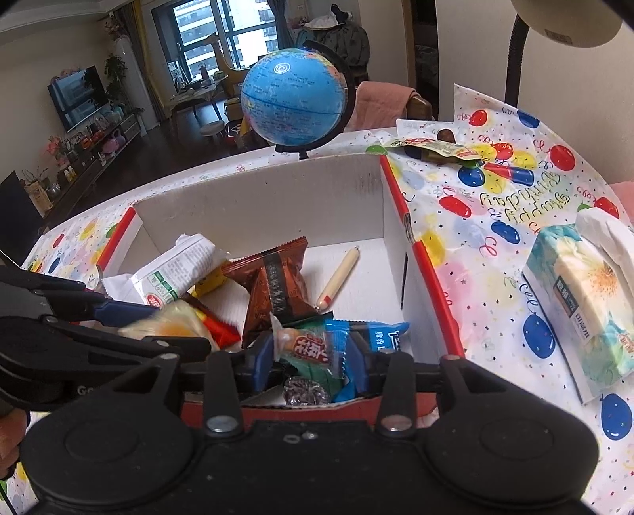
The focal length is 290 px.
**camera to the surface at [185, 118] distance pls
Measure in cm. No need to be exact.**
353 cm

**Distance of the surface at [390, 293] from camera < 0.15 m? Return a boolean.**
false

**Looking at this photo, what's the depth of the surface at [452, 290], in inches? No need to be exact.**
10 in

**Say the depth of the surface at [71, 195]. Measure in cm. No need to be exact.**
209 cm

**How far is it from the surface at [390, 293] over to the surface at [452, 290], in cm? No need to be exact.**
6 cm

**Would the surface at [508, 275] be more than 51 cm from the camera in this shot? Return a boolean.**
false

